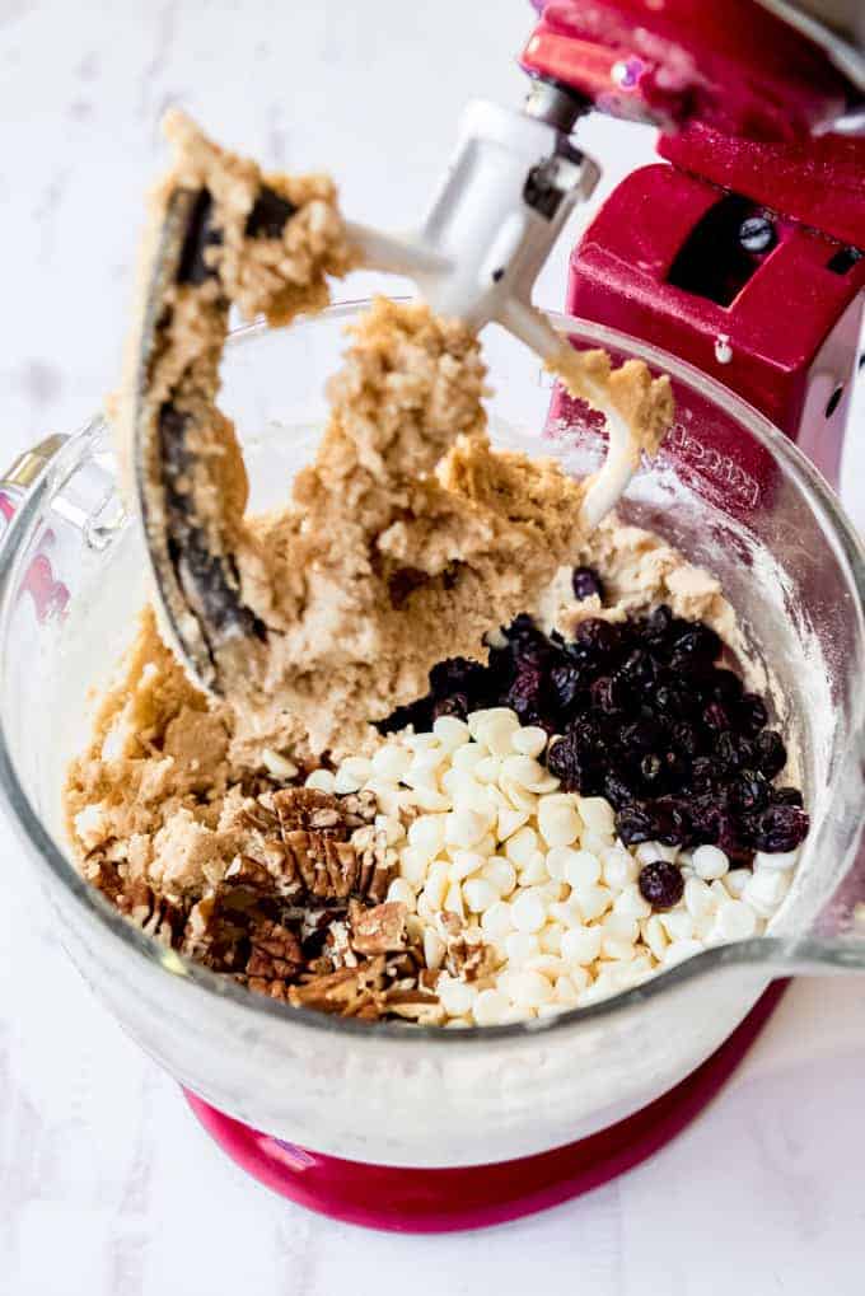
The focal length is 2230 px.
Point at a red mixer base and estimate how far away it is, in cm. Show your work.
Pixel: (476, 1183)
Opposite edges: (243, 1168), (740, 1060)
Apparent size = √((740 - 243)² + (1168 - 1060)²) = 509 px
True size ≈ 15.7 cm
Depth = focal length · true size / apparent size = 2230 · 15.7 / 509 = 68.8 cm
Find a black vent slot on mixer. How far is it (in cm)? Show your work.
Pixel: (724, 251)
Opposite edges: (687, 291), (761, 207)
Apparent size = √((761 - 687)² + (291 - 207)²) = 112 px
True size ≈ 3.7 cm
Depth = focal length · true size / apparent size = 2230 · 3.7 / 112 = 73.7 cm
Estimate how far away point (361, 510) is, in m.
0.61
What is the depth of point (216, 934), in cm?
69.7
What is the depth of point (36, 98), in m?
1.00
